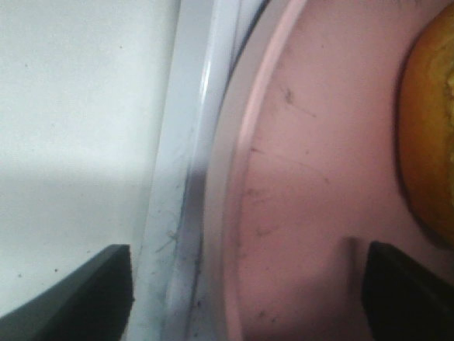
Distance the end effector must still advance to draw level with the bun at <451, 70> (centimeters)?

approximately 2.9 cm

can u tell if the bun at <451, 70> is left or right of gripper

right

